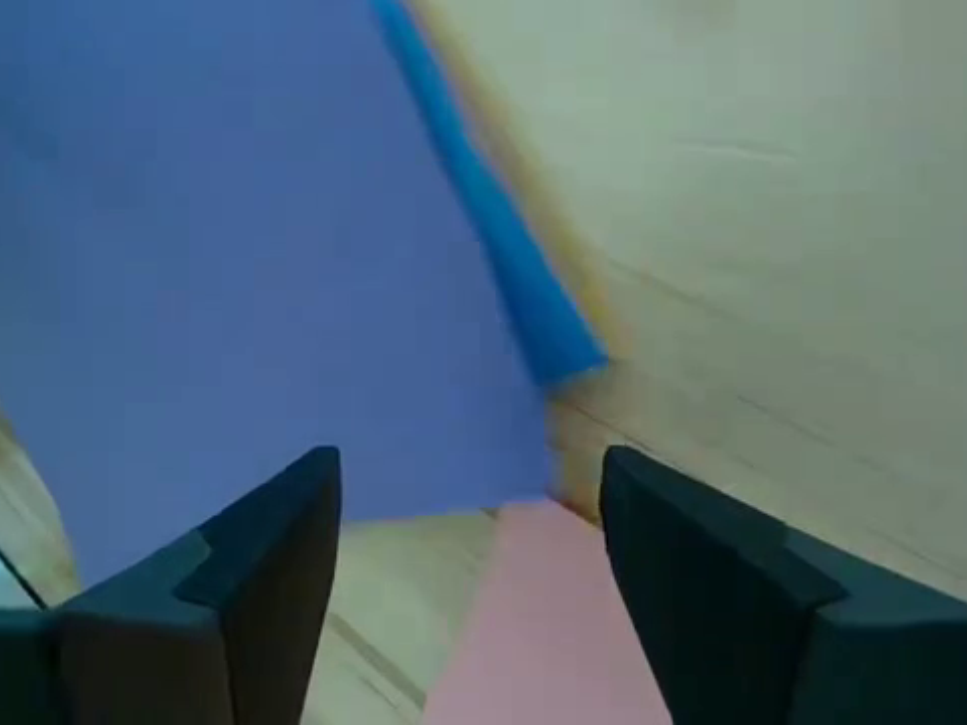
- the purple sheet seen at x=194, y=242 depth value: 18 centimetres
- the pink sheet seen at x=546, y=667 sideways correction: Right by 2 centimetres
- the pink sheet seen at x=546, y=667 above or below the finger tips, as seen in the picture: Below
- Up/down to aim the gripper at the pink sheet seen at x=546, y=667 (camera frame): Down
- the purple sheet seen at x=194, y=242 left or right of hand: Left
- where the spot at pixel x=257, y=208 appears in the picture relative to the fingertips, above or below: Above
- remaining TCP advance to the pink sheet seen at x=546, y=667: 2 centimetres
